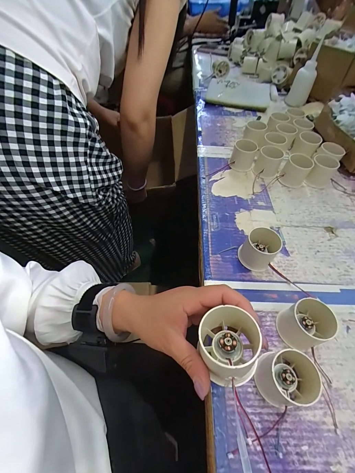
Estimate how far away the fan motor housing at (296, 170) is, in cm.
47.1
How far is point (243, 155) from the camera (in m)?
0.48
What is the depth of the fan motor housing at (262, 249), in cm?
35.4
